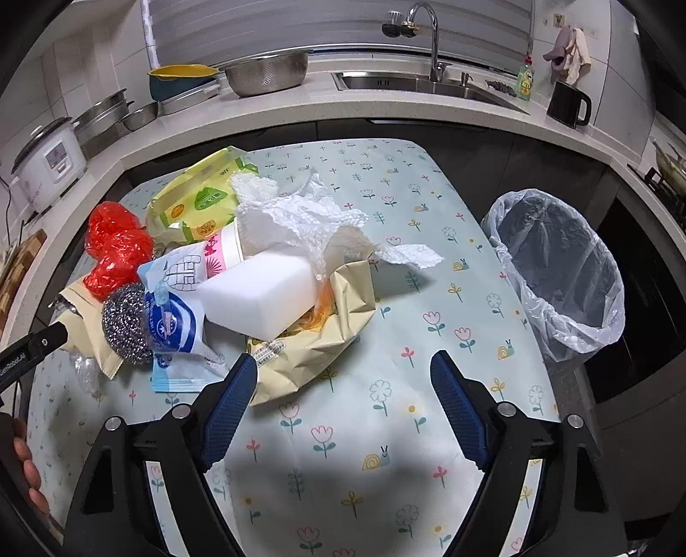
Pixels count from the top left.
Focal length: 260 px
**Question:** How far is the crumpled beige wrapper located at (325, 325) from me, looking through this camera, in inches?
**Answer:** Relative to the camera, the crumpled beige wrapper located at (325, 325) sits at a depth of 6.2 inches.

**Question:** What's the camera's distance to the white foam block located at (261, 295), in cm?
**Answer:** The camera is separated from the white foam block located at (261, 295) by 15.5 centimeters.

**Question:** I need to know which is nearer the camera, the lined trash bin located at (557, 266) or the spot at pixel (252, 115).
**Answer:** In the comparison between the lined trash bin located at (557, 266) and the spot at pixel (252, 115), the closer to the camera is the lined trash bin located at (557, 266).

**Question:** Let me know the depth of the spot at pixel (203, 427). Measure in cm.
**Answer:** The z-distance from the camera to the spot at pixel (203, 427) is 6.5 centimeters.

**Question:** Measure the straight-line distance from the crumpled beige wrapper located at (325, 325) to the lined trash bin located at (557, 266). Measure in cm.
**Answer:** The distance of the crumpled beige wrapper located at (325, 325) from the lined trash bin located at (557, 266) is about 45.4 centimeters.

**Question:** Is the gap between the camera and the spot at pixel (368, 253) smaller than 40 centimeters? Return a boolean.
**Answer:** True

